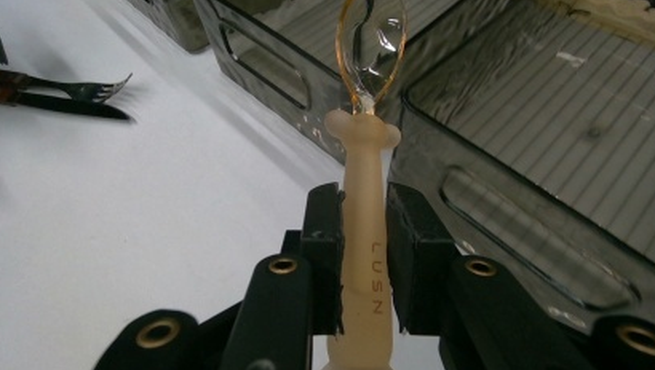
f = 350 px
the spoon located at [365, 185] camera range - 9.6 cm
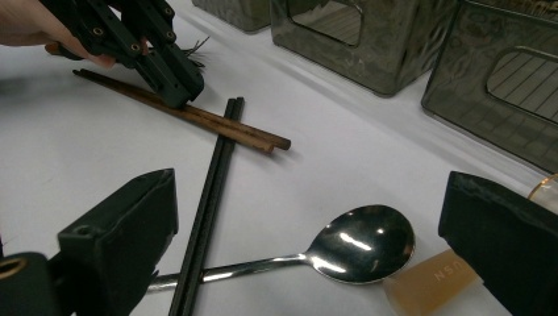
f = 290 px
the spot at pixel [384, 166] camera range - 18.2 cm
